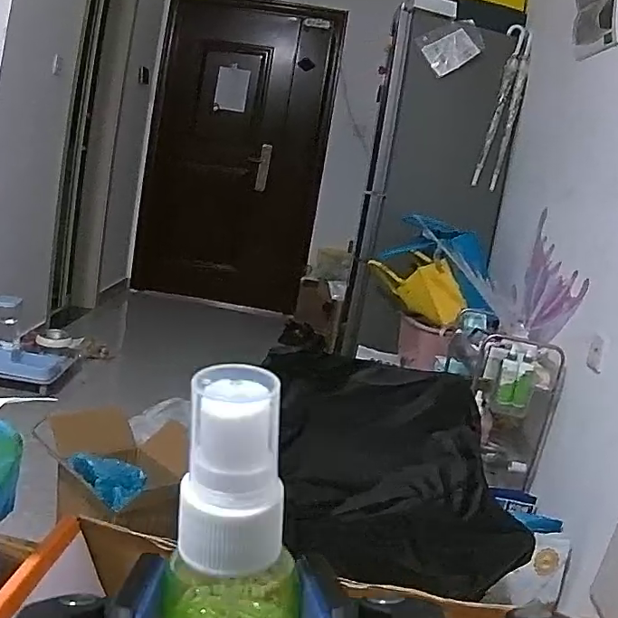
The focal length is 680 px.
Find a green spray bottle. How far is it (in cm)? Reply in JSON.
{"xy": [229, 585], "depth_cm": 12.8}
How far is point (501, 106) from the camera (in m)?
2.403
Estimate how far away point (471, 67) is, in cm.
237.2
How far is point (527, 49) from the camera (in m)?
2.291
